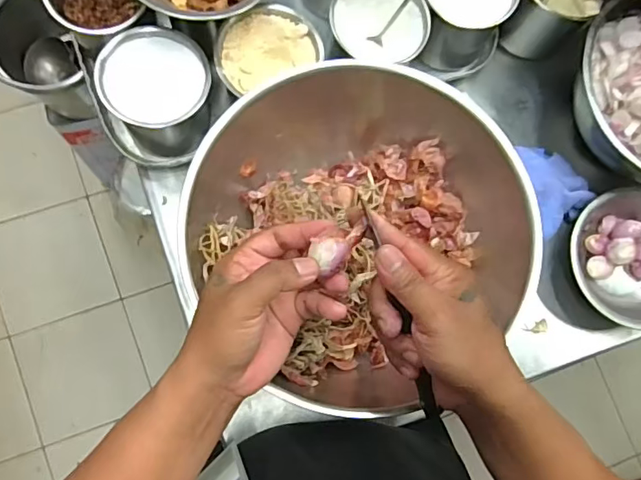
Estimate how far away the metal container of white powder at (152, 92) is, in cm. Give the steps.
Opposite edges: (155, 27), (156, 156)
Real span ≈ 12.8 cm
Span in pixels = √((156 − 155)² + (156 − 27)²) = 129 px
Focal length ≈ 500 px
Distance from the camera = focal length × real span ÷ span in pixels = 500 × 12.8 ÷ 129 = 49.6 cm
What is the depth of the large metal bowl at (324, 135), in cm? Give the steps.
Opposite edges: (177, 237), (542, 239)
Real span ≈ 36.6 cm
Span in pixels = √((542 − 177)² + (239 − 237)²) = 365 px
Distance from the camera = focal length × real span ÷ span in pixels = 500 × 36.6 ÷ 365 = 50.1 cm
